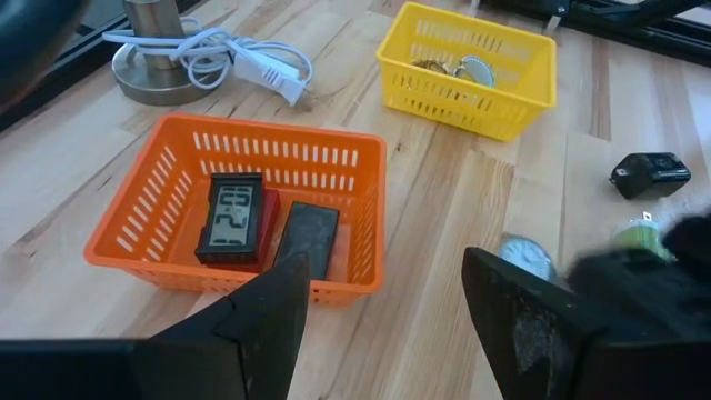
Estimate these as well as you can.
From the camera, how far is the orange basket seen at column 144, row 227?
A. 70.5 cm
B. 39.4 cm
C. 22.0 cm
C. 22.0 cm
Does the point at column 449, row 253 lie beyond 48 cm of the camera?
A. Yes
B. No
B. No
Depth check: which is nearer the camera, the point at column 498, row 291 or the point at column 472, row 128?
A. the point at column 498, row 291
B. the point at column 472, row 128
A. the point at column 498, row 291
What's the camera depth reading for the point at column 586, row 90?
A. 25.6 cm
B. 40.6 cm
B. 40.6 cm
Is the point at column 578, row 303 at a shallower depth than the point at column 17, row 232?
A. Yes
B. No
A. Yes
